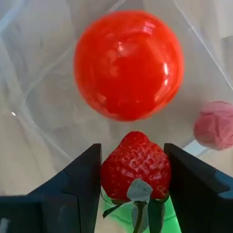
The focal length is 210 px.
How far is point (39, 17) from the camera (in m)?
0.12
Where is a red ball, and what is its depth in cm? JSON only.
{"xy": [128, 65], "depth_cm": 8.8}
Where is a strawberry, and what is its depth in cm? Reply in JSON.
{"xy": [135, 164], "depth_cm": 8.6}
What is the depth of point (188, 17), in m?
0.12
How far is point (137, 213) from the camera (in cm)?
8.7
